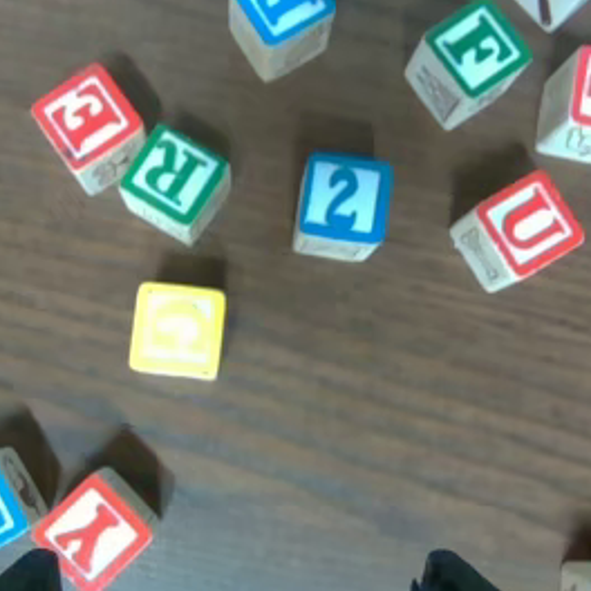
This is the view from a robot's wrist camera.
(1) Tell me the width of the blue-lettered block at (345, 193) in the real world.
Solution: 3.0 cm.
